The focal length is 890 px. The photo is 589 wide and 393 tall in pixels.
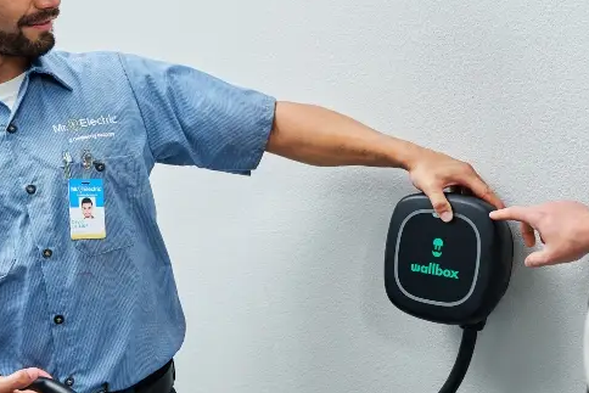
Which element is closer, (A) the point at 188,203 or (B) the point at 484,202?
(B) the point at 484,202

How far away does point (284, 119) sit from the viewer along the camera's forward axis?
4.05 feet

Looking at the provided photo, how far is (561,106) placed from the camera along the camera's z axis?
3.39ft

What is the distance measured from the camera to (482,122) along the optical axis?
1105 mm

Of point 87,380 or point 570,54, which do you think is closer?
point 570,54

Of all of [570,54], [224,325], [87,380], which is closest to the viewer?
[570,54]

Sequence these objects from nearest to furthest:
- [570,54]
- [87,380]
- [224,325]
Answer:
[570,54], [87,380], [224,325]

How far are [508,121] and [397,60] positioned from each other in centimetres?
18

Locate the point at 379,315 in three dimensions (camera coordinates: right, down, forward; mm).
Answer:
(118, 166, 1249)

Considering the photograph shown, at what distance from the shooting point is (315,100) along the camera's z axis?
1.28 metres

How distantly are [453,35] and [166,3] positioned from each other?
58 cm

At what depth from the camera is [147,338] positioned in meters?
1.27

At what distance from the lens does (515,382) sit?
1.12 m

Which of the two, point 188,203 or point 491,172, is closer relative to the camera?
point 491,172

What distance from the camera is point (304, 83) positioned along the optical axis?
1.29m

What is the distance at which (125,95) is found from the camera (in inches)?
52.1

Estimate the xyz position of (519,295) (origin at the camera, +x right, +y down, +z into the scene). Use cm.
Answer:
(28, 12, 111)

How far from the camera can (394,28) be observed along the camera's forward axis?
117cm

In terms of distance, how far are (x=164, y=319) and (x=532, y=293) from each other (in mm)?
534

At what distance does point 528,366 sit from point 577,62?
38 cm

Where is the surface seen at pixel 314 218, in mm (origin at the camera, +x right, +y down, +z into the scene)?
(30, 32, 1316)

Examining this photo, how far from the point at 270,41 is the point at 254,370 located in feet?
1.74

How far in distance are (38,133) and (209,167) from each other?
25 cm
